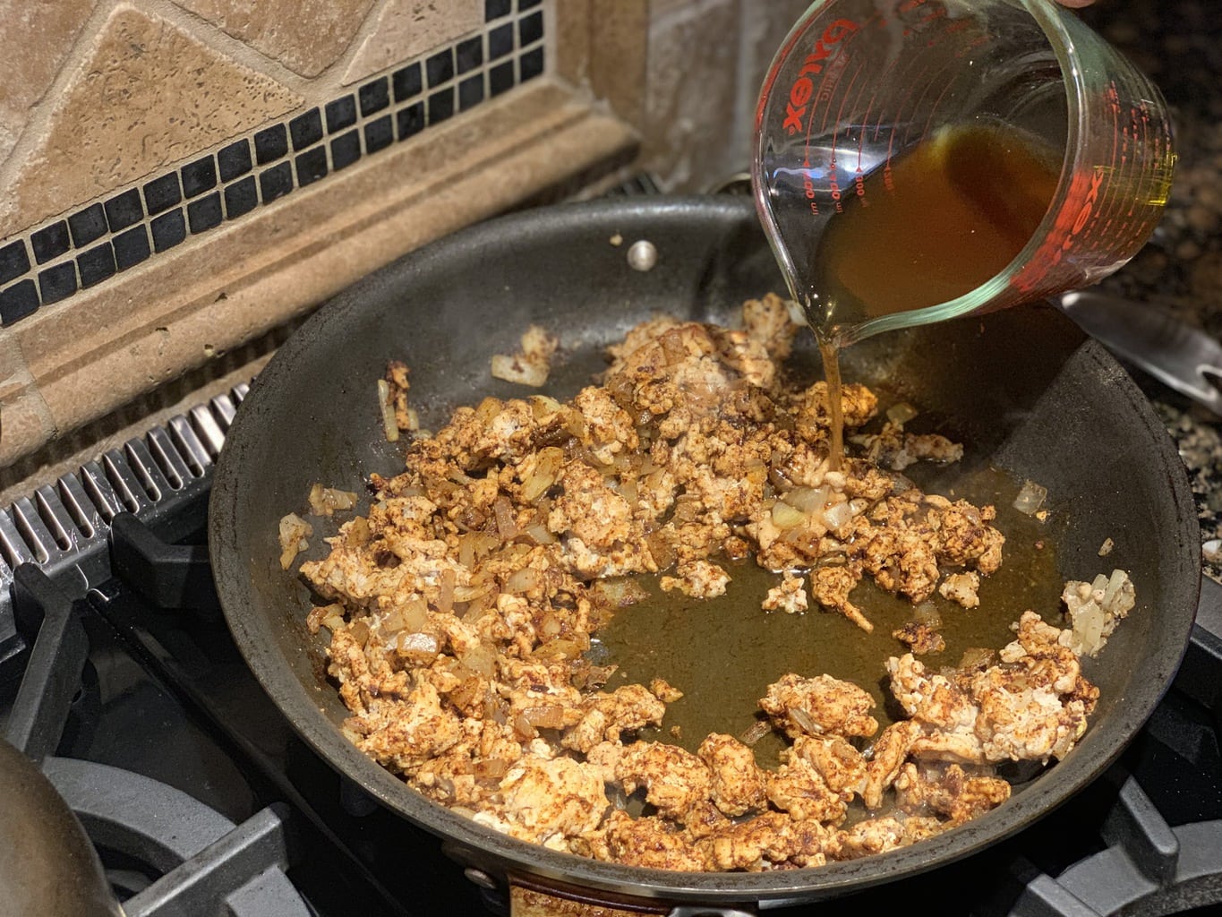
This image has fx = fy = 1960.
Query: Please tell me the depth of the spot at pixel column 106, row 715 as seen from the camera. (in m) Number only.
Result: 0.688
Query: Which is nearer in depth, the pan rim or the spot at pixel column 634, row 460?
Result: pan rim
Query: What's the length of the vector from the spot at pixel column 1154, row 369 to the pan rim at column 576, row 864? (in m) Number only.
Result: 0.348
